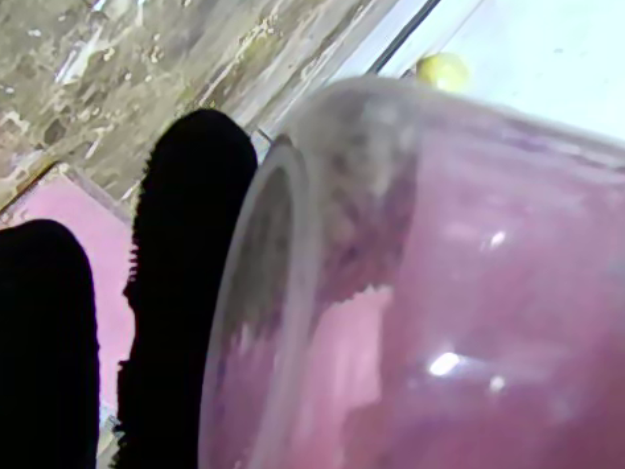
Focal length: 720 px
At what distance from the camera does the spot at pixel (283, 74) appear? ~0.441 m
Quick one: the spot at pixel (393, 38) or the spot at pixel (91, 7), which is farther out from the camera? the spot at pixel (393, 38)
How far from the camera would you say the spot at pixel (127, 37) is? ~0.241 m
